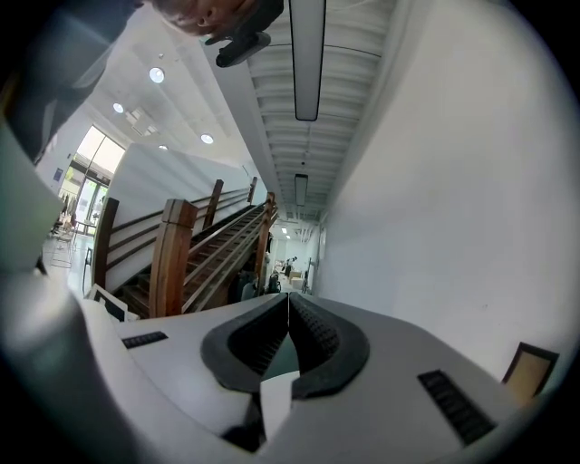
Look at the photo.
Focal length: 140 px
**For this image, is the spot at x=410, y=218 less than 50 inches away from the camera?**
yes

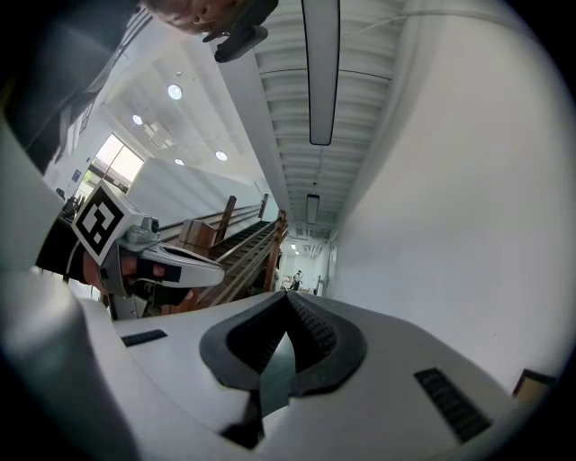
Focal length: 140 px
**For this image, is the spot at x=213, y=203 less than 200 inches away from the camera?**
yes

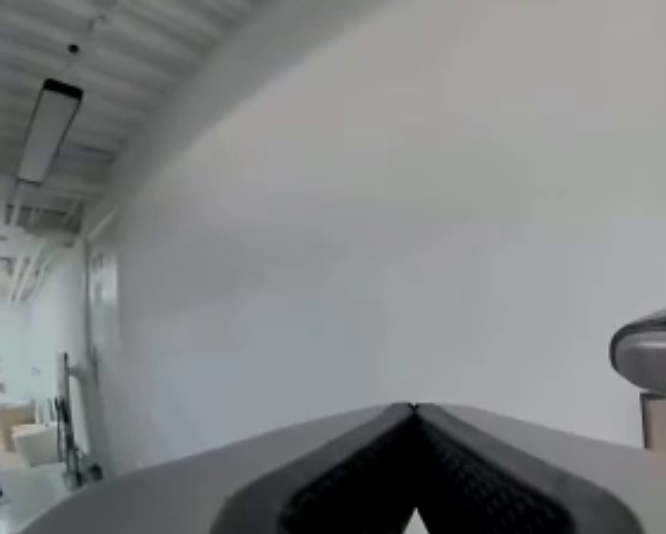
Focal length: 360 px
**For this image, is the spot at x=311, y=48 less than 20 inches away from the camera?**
no

